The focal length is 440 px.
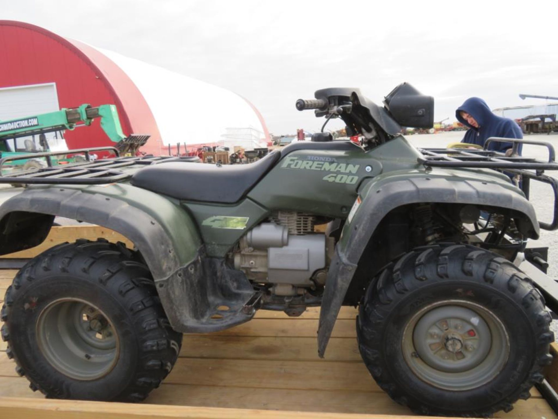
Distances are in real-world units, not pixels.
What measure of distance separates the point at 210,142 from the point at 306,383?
19685mm

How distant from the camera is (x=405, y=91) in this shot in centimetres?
223

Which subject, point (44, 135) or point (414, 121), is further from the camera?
point (44, 135)

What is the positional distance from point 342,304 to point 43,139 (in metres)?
12.6

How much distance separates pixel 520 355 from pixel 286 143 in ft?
65.2

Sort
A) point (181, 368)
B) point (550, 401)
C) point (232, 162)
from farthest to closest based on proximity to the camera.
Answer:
point (232, 162) → point (181, 368) → point (550, 401)

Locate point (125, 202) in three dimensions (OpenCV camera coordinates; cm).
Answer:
(-76, -3, 220)

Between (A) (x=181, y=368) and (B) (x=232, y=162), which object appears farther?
(B) (x=232, y=162)

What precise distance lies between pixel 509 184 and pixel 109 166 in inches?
94.7

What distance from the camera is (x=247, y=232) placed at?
2.41m

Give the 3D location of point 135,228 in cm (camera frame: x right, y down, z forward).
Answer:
(-67, 9, 206)

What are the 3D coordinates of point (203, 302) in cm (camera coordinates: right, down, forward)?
(-41, 51, 241)

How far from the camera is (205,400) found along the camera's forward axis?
2164 mm

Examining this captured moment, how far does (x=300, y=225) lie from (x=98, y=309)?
3.62ft

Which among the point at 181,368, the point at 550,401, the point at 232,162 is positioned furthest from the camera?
the point at 232,162

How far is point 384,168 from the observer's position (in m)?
2.24

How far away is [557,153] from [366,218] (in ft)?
51.4

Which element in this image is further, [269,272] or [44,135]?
[44,135]

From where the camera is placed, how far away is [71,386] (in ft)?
7.13

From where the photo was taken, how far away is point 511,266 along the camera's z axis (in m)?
1.95

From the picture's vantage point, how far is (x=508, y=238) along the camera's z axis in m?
2.93

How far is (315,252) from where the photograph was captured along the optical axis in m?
2.35

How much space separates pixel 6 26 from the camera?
15594 millimetres
